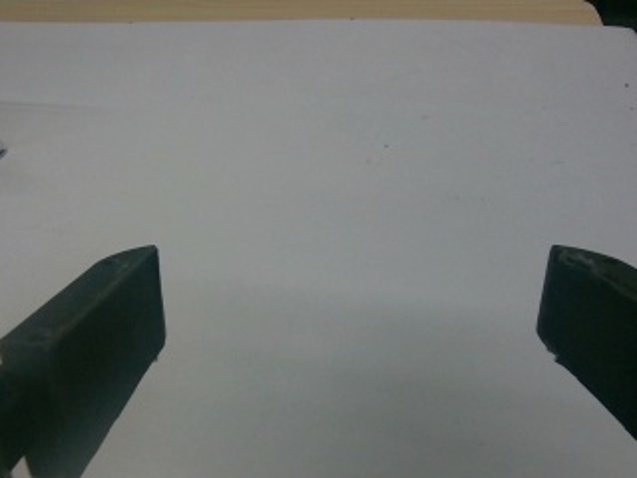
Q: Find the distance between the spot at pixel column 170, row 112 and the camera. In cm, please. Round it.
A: 29 centimeters.
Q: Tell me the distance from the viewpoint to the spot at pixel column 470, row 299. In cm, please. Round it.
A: 18 centimeters.
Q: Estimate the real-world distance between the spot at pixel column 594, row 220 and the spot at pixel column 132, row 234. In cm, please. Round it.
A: 22 centimeters.
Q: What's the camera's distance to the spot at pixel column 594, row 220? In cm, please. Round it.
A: 20 centimeters.
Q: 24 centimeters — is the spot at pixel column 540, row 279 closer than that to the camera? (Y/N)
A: Y.
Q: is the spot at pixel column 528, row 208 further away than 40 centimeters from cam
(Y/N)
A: N.
